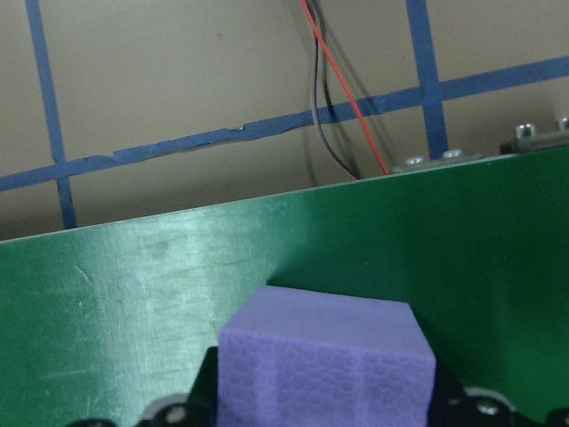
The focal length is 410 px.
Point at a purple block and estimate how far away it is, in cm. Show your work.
Position in the image: (325, 374)
Opposite edges: (218, 356), (435, 356)
Size in pixels = 435 - 218 = 217 px
Real size: about 6.3 cm
Distance from the camera = focal length * real size / size in pixels = 410 * 6.3 / 217 = 11.9 cm
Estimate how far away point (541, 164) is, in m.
0.144
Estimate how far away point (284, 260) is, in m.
0.168
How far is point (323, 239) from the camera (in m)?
0.164
